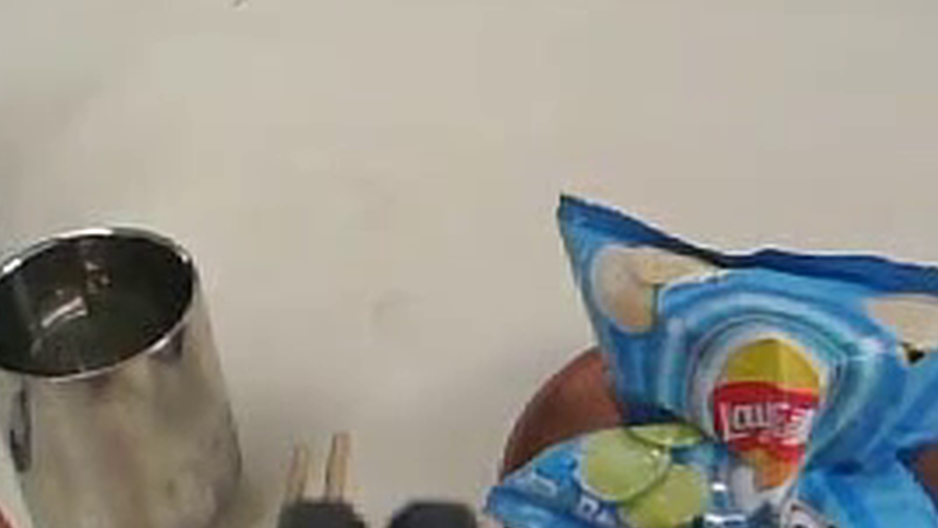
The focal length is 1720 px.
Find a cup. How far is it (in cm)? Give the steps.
Location: (92, 333)
Endpoints: (0, 426), (219, 364)
Size in the image = √((219 − 0)² + (426 − 364)²) = 228 px
Actual size ≈ 6.3 cm
Distance = focal length × actual size ÷ size in the image = 1720 × 6.3 ÷ 228 = 47.5 cm
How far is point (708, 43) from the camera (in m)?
0.69
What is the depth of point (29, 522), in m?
0.52
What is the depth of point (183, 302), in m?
0.49
